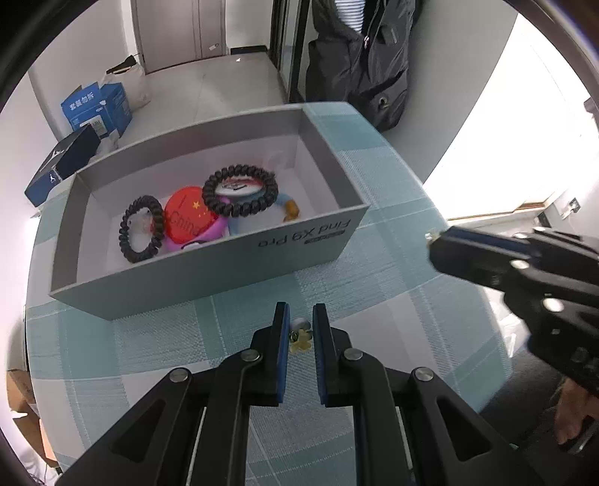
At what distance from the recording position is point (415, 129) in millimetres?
366

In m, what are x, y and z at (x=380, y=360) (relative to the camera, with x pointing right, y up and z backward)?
(0.055, -0.071, -0.137)

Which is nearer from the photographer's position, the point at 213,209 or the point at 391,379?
the point at 391,379

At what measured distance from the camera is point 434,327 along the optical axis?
0.486 ft

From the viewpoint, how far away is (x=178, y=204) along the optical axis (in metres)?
0.145

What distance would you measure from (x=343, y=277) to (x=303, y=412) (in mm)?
96

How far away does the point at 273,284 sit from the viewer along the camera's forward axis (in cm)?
15.4

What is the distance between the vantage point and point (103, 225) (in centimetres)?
13.6

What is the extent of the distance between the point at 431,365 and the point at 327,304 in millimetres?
94

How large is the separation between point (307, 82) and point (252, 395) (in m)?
0.606

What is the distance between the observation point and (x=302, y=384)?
0.127 m

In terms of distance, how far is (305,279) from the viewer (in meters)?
0.157

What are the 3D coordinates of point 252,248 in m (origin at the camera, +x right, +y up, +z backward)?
(-0.022, 0.003, -0.109)

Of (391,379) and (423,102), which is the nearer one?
(391,379)

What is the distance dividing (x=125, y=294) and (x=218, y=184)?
99mm

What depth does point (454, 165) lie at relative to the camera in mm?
356

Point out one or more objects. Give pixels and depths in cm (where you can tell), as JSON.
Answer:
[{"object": "silvery bead", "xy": [301, 325]}, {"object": "dark blue shoebox", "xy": [64, 165]}, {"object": "blue carton", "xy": [97, 108]}, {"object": "round red badge", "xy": [187, 219], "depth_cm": 14.6}, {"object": "open grey cardboard box", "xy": [210, 269], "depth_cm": 11.3}]

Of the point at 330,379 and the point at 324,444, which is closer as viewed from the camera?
the point at 330,379
